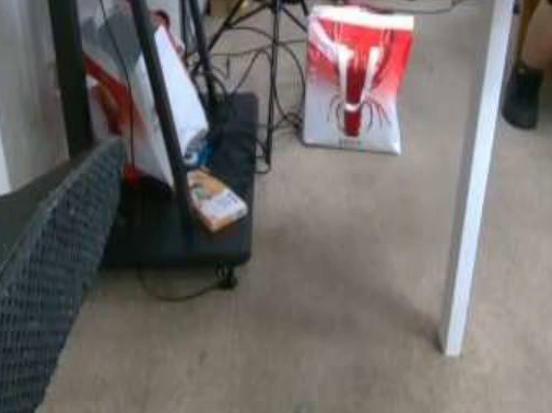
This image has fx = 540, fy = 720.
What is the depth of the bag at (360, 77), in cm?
151.5
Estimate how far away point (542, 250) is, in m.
1.206
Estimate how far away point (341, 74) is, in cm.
149.3
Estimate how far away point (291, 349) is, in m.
0.988
